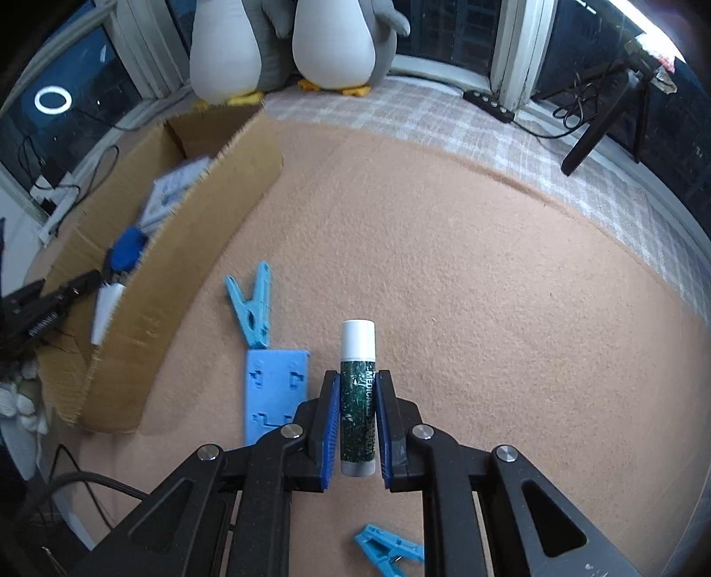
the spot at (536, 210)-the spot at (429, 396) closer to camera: The spot at (429, 396)
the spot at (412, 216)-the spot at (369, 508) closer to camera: The spot at (369, 508)
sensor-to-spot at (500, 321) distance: 0.152 metres
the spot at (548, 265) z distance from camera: 0.162 metres
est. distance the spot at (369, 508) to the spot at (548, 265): 0.197 metres
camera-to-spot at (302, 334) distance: 0.160 metres
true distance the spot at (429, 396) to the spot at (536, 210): 0.171 metres
